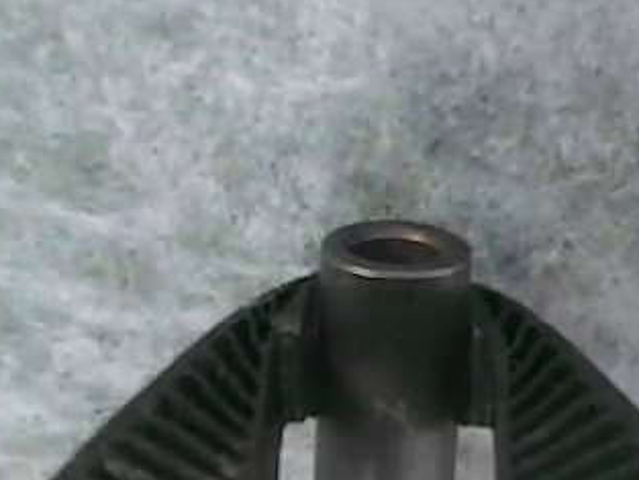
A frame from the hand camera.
Input: what depth is point (252, 278) at
Answer in a sentence.
Output: I'd estimate 13.1 centimetres.
Input: What distance separates point (103, 442) from the camera? Tell me briefly.
Output: Estimated at 9.7 centimetres.
Input: What's the z-distance of point (3, 231) from the camera? Tell me briefly.
Output: Roughly 13.2 centimetres.
Input: What depth would a depth sensor at the camera report for point (472, 309)? Tell me briefly.
Output: Estimated at 11.5 centimetres.
Input: Which of these two is further from the camera: point (178, 246), point (341, 299)? Tell me briefly.
Output: Point (178, 246).
Input: Along the viewing direction, how far away is point (268, 1)? Answer in a sentence.
Output: Its depth is about 11.8 centimetres.
